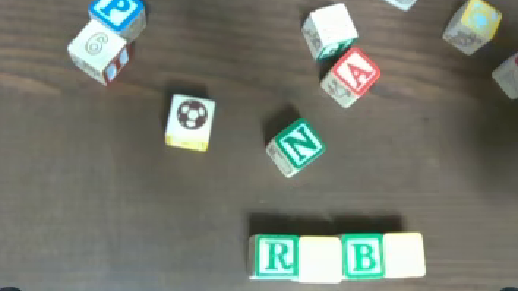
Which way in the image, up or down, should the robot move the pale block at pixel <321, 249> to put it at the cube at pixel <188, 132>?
up
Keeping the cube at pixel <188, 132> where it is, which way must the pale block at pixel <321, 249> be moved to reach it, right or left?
left
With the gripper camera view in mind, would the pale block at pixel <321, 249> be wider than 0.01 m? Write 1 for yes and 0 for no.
1
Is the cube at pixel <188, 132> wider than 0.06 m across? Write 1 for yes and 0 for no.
0
